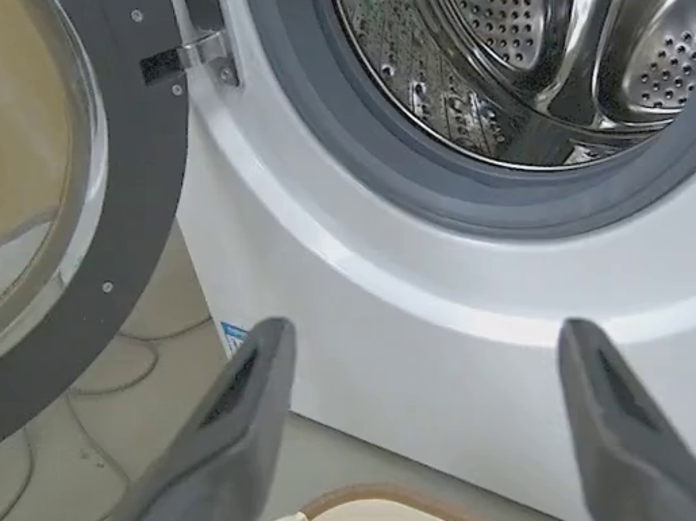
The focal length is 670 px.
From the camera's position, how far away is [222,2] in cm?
50.0

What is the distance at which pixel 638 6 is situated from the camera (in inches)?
26.82

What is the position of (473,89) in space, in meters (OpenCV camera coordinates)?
(0.150, -0.204, 0.794)

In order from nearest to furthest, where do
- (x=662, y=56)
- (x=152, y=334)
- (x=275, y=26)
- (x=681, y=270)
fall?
(x=681, y=270)
(x=275, y=26)
(x=662, y=56)
(x=152, y=334)

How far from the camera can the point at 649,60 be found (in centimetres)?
70.2

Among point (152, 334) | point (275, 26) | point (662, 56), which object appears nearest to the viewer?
point (275, 26)

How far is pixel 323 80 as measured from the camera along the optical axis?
0.511m

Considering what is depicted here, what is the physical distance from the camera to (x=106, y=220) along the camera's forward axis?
1.629 ft

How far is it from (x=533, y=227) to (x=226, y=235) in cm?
29.8

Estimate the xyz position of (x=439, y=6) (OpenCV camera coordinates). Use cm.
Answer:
(11.1, -30.5, 80.6)

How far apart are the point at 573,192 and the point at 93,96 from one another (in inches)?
12.76

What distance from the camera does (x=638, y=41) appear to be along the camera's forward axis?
700 millimetres

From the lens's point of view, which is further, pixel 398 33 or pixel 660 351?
pixel 398 33

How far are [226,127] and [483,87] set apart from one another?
36.6 centimetres

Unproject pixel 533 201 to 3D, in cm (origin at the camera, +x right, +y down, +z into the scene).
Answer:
(12.5, -4.0, 44.3)

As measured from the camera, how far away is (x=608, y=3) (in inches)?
27.51

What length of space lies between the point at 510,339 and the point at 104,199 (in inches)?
12.30

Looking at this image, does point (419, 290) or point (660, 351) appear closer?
point (660, 351)

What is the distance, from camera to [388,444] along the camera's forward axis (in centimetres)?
68.0

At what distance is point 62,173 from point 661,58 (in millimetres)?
593

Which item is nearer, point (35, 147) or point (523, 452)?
point (35, 147)

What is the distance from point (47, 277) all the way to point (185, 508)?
44.4cm

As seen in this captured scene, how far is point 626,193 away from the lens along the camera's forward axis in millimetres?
397
